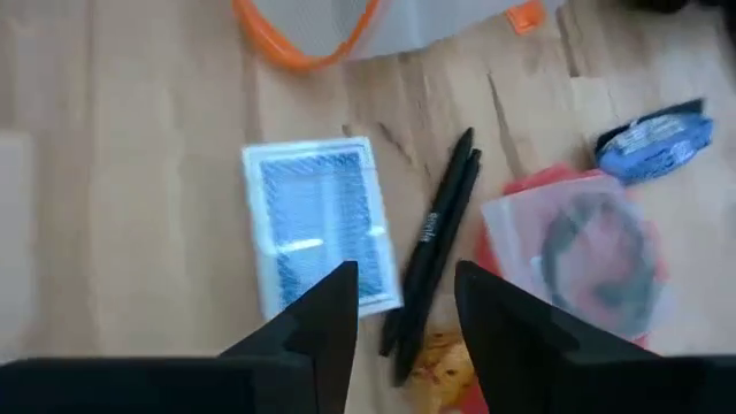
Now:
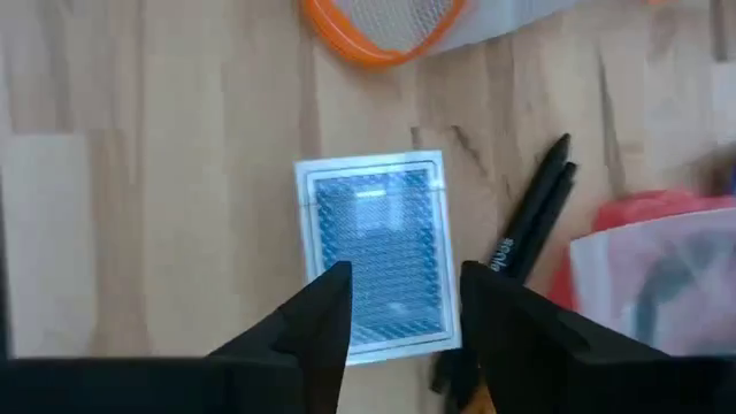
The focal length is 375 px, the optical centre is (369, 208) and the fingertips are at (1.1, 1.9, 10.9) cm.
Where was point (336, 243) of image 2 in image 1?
[281, 215]
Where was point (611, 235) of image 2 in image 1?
[513, 199]
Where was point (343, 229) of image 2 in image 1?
[287, 204]
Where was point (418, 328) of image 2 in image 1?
[361, 291]
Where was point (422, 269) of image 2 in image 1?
[361, 237]
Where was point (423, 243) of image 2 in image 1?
[360, 214]
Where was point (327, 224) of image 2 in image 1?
[272, 200]
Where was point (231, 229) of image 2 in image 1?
[181, 214]
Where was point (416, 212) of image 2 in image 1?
[352, 188]
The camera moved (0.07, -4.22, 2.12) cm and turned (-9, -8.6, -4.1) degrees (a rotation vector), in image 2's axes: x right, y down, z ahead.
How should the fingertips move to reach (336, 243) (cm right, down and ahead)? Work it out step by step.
Same point in image 1: (281, 215)
Lens distortion: small
Corrected for the turn = (281, 215) rotated by (9, 8.6, 4.1) degrees = (340, 152)
Shift in y = 152 - 243 = -91 px
Pixels from centre = 152 - 208 = -56 px
Depth = (focal length * move down - pixels from centre * move ahead) / shift = (375 * (-4.22) - (-56) * 2.12) / (-91) = (-1582.5 - (-118.72)) / (-91) = -1463.78 / (-91) = 16.1 cm
Right of the camera = (x - centre x) * depth / focal length = (336 - 369) * 16.1 / 375 = -1.4 cm
Down from the camera = (y - centre y) * depth / focal length = (243 - 208) * 16.1 / 375 = 1.5 cm
From the fingertips = (right, down, depth) - fingertips = (-1.4, 1.5, 16.1) - (1.1, 1.9, 10.9) = (-2.5, -0.4, 5.2) cm
Between the fingers? no
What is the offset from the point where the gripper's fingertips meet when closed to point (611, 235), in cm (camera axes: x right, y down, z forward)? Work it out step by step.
Same point in image 1: (513, 199)
Lens distortion: small
Corrected for the turn = (513, 199) rotated by (9, 8.6, 4.1) degrees = (587, 150)
Shift in y = 150 - 235 = -85 px
Pixels from centre = 150 - 208 = -58 px
Depth = (focal length * move down - pixels from centre * move ahead) / shift = (375 * (-4.22) - (-58) * 2.12) / (-85) = (-1582.5 - (-122.96)) / (-85) = -1459.54 / (-85) = 17.2 cm
Right of the camera = (x - centre x) * depth / focal length = (611 - 369) * 17.2 / 375 = 11.1 cm
Down from the camera = (y - centre y) * depth / focal length = (235 - 208) * 17.2 / 375 = 1.2 cm
From the fingertips = (right, down, depth) - fingertips = (11.1, 1.2, 17.2) - (1.1, 1.9, 10.9) = (10.0, -0.7, 6.3) cm
Between the fingers? no
